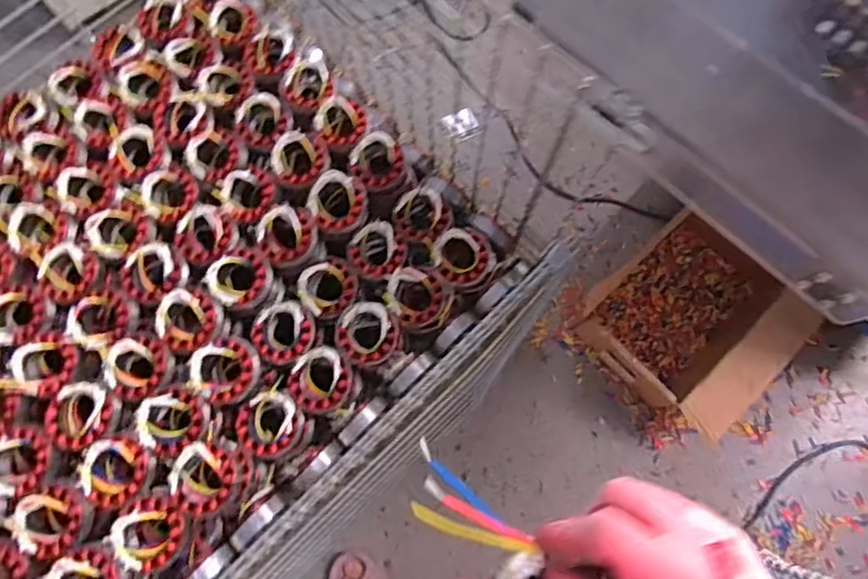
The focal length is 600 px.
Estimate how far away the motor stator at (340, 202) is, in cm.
90.7
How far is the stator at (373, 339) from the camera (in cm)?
86.4
